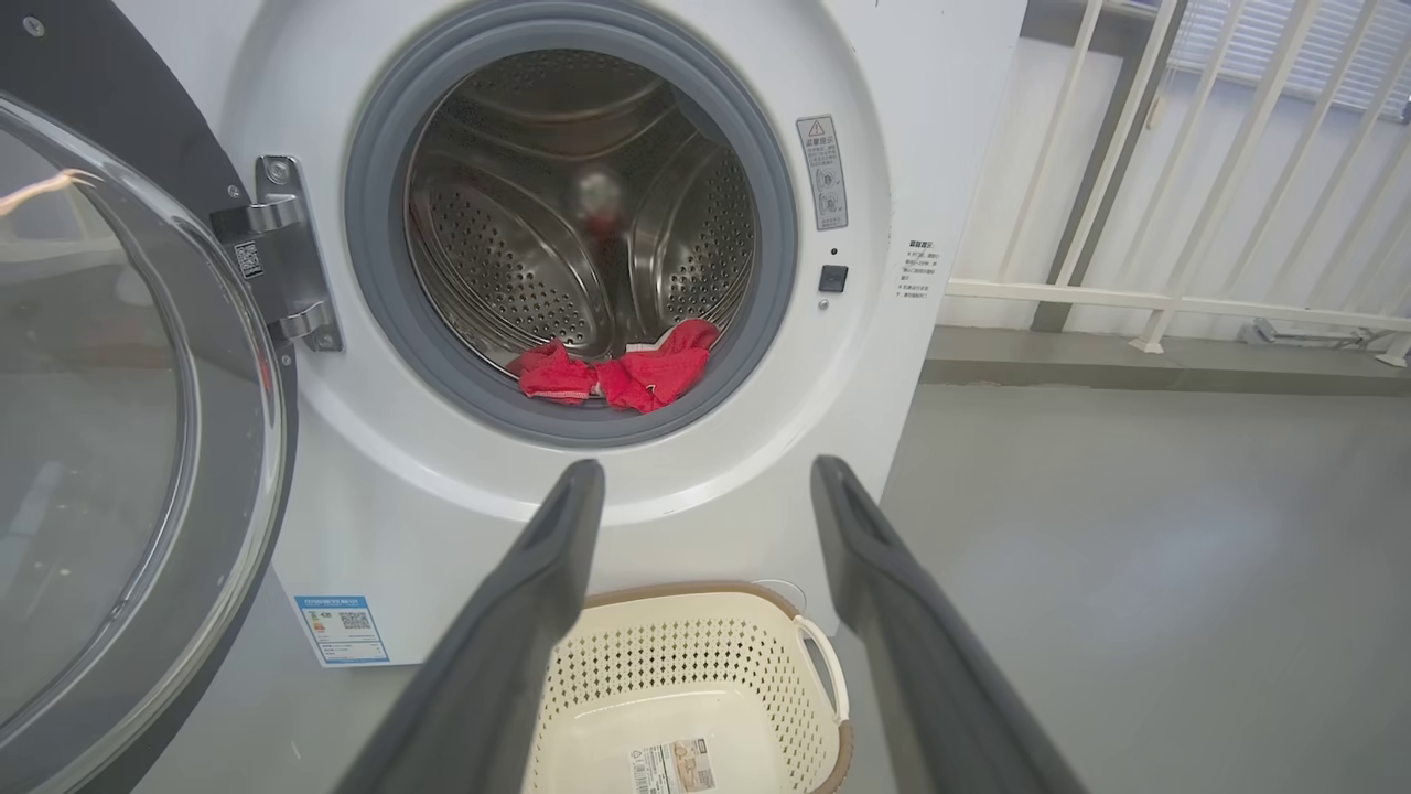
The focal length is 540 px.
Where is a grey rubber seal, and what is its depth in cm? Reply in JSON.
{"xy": [492, 31], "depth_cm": 31.9}
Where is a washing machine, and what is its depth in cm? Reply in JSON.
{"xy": [355, 194], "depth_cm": 35.1}
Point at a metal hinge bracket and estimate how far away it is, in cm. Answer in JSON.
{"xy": [267, 229], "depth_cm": 32.7}
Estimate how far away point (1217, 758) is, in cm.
54.2
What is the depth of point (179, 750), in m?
0.479
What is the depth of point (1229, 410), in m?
1.296
